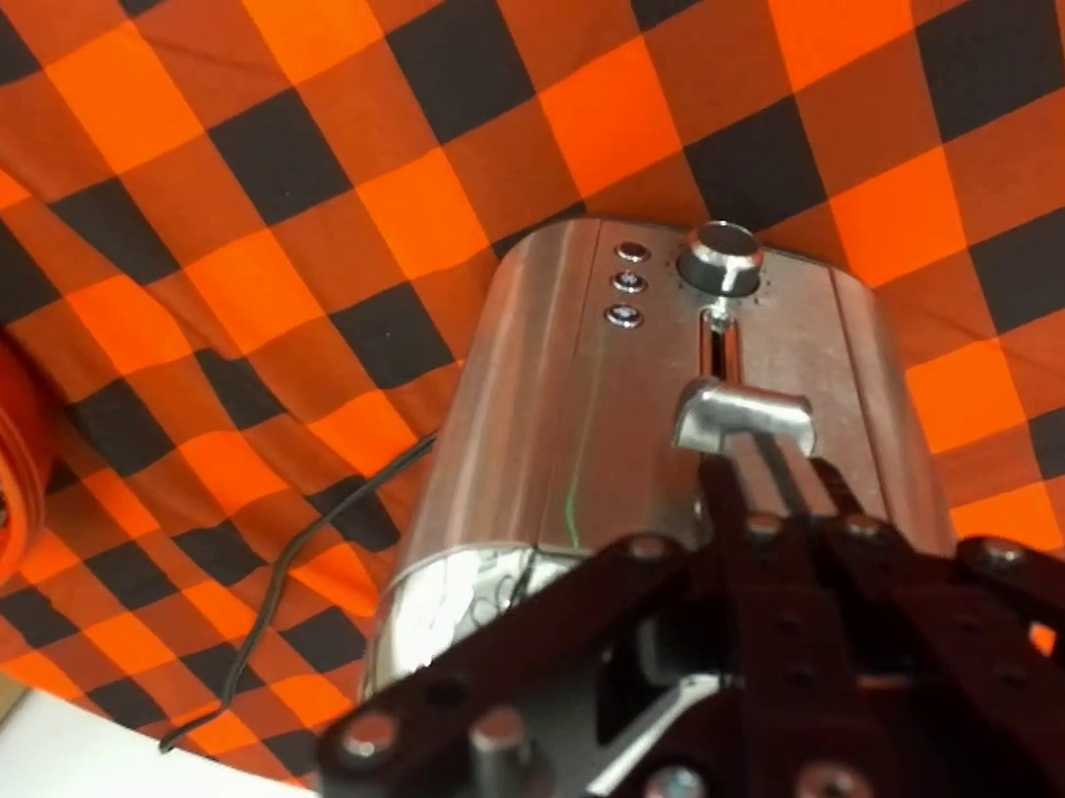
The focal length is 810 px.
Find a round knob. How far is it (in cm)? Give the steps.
Location: (722, 258)
Edge pixels: (686, 249), (760, 269)
Size in the image = sqrt((760 - 686)^2 + (269 - 249)^2) = 77 px
Real size ≈ 2.4 cm
Depth = focal length * real size / size in the image = 810 * 2.4 / 77 = 25.2 cm
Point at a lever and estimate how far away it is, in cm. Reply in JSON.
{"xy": [743, 409], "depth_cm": 17.7}
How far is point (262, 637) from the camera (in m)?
0.461
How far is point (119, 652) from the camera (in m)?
0.483
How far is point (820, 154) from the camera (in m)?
0.283
